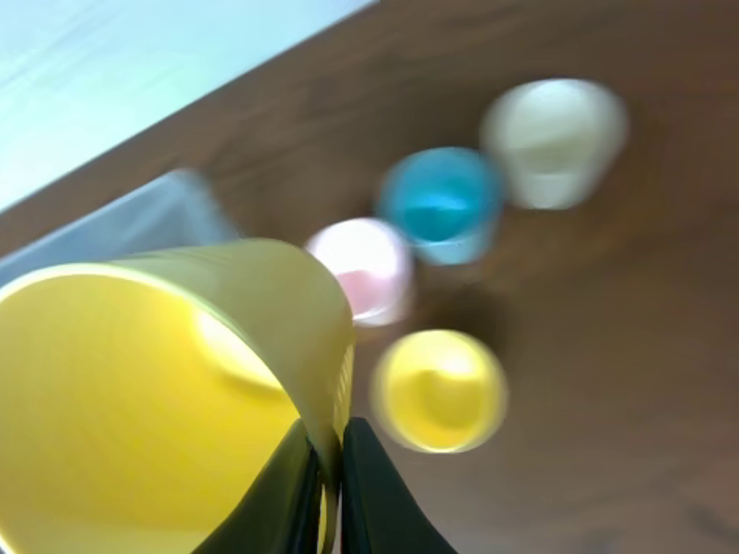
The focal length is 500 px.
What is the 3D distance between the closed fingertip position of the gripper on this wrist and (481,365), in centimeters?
27.4

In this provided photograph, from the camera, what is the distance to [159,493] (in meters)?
0.127

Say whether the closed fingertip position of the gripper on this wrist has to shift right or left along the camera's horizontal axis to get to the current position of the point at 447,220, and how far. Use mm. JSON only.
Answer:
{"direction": "right", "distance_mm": 65}

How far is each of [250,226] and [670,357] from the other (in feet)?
1.240

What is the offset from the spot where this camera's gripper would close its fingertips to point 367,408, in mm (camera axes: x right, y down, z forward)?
(6, 76, 328)

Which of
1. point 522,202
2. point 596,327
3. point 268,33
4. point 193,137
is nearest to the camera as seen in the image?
point 596,327

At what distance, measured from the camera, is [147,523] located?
0.395 ft

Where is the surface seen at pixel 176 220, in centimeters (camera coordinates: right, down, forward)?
(-15.2, -4.4, 38.1)

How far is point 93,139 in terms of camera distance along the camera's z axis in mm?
553

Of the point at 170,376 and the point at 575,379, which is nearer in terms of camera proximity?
the point at 170,376

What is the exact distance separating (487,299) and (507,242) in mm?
51

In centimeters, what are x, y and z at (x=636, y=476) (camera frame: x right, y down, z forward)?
(18.2, 13.7, 35.8)

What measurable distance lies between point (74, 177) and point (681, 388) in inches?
26.37

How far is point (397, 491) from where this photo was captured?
68 millimetres

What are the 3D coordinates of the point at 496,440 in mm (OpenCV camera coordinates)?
(95, 124, 388)

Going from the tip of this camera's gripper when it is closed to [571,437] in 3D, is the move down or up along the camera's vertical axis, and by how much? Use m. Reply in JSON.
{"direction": "down", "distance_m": 0.082}

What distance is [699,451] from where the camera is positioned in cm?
35.2

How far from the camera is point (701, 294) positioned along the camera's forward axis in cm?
37.8

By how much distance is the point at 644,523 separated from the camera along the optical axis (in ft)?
1.145

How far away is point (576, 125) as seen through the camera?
1.227ft

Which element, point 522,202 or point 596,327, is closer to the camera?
point 596,327

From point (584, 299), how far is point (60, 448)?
0.373 metres

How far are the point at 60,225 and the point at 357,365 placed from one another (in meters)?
0.427

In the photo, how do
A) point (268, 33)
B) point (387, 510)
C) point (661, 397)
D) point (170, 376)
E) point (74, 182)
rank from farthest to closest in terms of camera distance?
point (74, 182)
point (268, 33)
point (661, 397)
point (170, 376)
point (387, 510)

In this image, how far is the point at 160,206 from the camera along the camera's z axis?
0.382 meters

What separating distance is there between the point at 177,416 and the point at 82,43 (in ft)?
1.458

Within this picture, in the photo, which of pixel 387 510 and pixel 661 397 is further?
pixel 661 397
